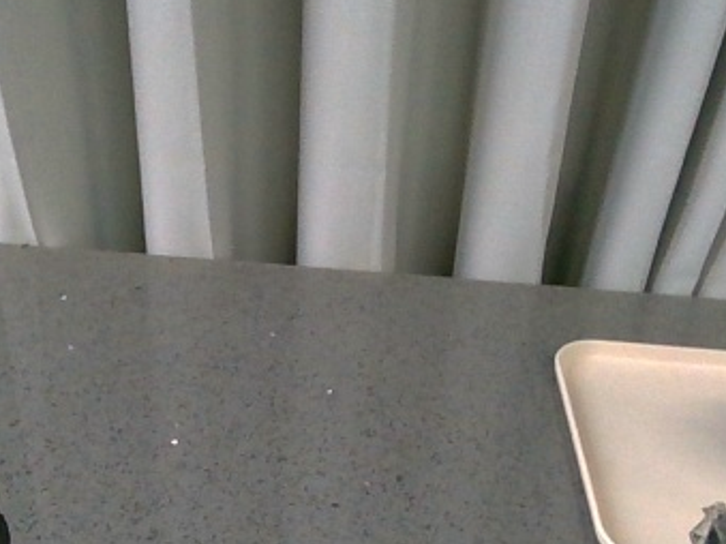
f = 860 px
Operator: Point (386,482) — depth?
Robot: 478 millimeters
Operator: I'd like the distance from the camera to point (437,504).
Robot: 464 millimeters
Operator: In this photo, does point (562,35) lie less than 1000 millimeters from the point the shot was taken from?
Robot: yes
Operator: I want to know how far point (463,123) is from the camera.
Robot: 704 millimeters
Operator: Has point (542,365) got more than 300 millimeters of space between it and the camera?
Robot: yes
Operator: depth from camera for point (692,73)
Robot: 632 millimeters
